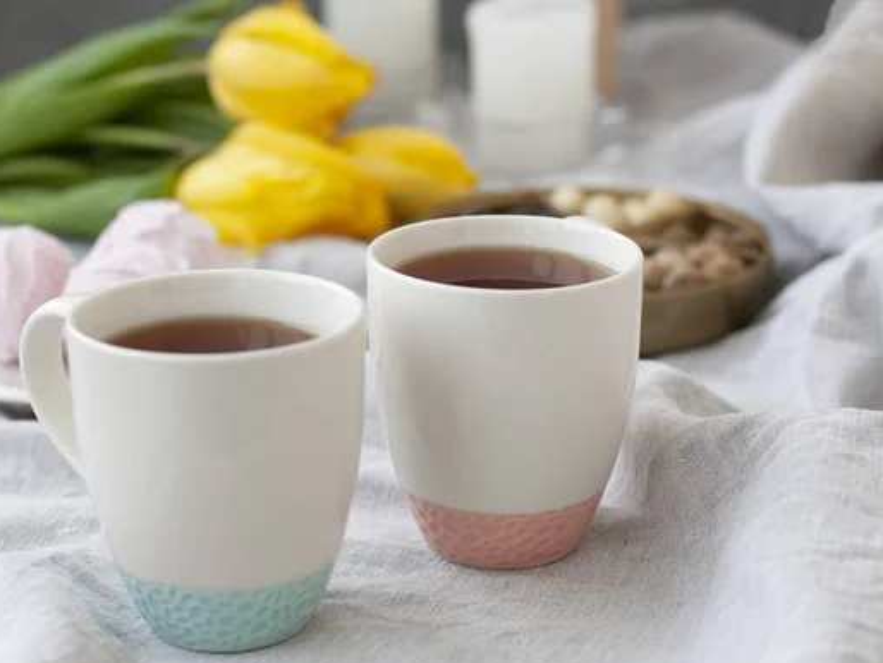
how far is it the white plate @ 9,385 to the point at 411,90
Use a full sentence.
The distance from the white plate @ 9,385 to the point at 411,90 is 44.8 centimeters.
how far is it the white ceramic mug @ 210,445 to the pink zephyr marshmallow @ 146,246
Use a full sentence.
The distance from the white ceramic mug @ 210,445 to the pink zephyr marshmallow @ 146,246 is 22.9 centimeters.
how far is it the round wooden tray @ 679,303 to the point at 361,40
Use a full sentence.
The distance from the round wooden tray @ 679,303 to the point at 361,40 is 40.2 centimeters.
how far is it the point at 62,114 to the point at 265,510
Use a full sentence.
The distance from the point at 62,114 to the point at 265,510 is 51.5 centimeters.
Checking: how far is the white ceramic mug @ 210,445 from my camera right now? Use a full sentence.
The camera's distance to the white ceramic mug @ 210,445 comes out to 64.5 centimeters.
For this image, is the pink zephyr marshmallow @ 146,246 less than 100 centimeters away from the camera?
yes
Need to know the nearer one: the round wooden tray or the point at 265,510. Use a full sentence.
Comparing the round wooden tray with the point at 265,510, the nearer to the camera is the point at 265,510.
